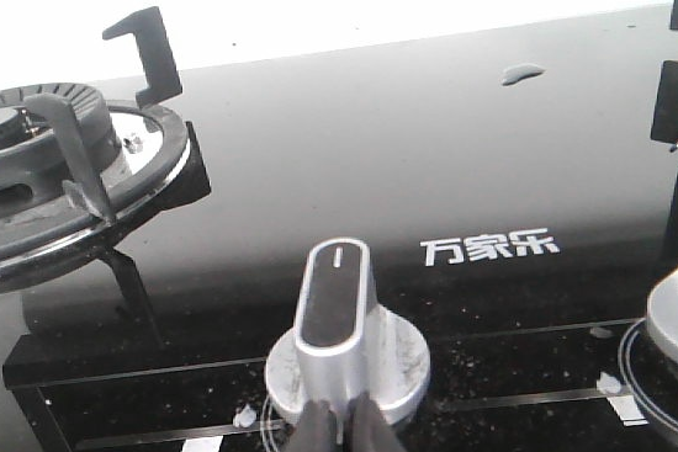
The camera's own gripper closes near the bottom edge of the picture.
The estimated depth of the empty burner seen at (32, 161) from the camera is 28 centimetres.
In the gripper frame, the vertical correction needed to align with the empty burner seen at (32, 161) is 2 centimetres up.
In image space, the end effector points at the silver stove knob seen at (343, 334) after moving up.
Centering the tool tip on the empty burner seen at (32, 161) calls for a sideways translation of 14 centimetres to the left.
